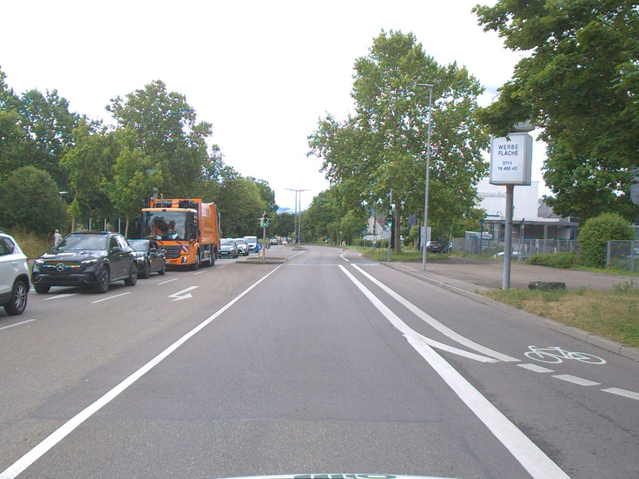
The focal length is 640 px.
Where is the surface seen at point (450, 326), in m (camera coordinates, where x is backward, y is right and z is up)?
(-11.33, 2.29, -1.45)

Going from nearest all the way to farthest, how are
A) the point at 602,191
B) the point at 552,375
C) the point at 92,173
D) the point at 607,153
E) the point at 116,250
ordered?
the point at 552,375, the point at 607,153, the point at 116,250, the point at 92,173, the point at 602,191

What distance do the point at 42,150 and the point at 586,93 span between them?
49.8m

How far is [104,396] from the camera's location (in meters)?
6.01

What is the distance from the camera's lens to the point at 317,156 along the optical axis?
164 ft

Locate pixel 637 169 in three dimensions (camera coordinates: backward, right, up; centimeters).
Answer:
(-1248, 611, 128)

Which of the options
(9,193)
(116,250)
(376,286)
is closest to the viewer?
(116,250)

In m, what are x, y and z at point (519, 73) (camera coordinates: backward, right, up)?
(-12.40, 3.84, 3.03)

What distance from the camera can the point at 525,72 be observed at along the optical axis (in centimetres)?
1215

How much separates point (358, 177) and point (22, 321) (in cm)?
3959

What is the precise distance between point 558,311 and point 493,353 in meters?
4.13

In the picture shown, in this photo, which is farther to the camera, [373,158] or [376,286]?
[373,158]

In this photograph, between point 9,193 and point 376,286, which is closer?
point 376,286

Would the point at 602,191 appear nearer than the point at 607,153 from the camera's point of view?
No

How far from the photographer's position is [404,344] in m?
9.35

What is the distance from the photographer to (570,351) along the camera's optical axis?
8911mm

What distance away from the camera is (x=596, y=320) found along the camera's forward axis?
35.4 ft

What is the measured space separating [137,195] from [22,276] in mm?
24686

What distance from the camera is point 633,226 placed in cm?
3542

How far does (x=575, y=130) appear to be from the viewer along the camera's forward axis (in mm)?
11858

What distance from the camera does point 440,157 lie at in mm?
50555

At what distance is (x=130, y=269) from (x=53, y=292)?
2.92m

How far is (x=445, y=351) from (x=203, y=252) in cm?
2465
